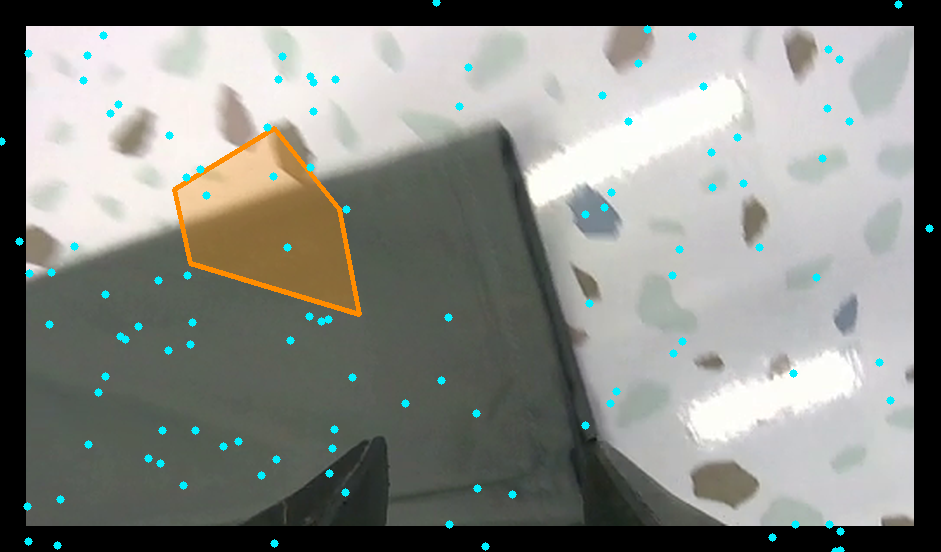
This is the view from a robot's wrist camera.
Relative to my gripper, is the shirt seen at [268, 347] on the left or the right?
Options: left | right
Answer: left
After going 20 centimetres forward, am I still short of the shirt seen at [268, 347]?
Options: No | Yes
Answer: No
